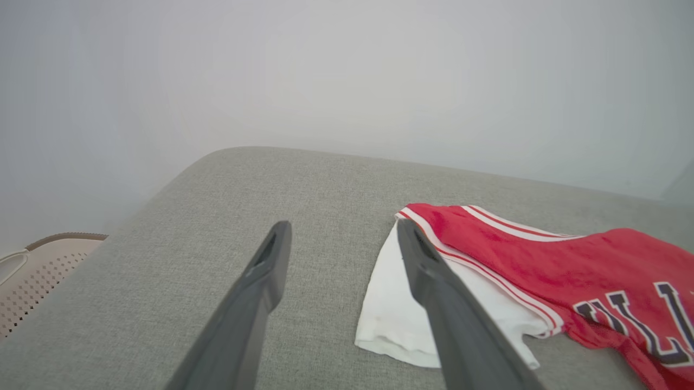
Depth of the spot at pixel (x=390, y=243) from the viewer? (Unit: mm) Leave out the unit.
266
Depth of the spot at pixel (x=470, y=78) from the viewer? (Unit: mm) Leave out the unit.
507
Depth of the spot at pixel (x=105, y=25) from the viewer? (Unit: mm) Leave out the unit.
531
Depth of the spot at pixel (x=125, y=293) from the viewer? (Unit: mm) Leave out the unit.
225
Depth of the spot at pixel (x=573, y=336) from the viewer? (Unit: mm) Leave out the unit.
201
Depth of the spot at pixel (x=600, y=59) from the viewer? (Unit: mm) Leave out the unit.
464
